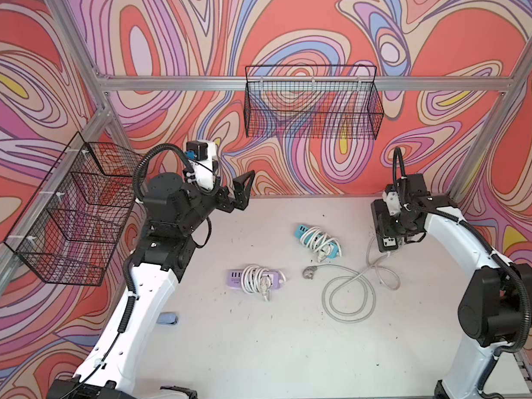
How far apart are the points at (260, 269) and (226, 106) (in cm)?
51.5
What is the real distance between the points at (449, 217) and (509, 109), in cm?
59.8
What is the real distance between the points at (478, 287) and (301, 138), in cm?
75.2
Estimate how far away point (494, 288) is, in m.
0.497
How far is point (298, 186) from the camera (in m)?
1.234
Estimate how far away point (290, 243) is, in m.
1.086
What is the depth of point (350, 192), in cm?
126.3
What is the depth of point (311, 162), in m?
1.153
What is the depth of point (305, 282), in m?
0.988
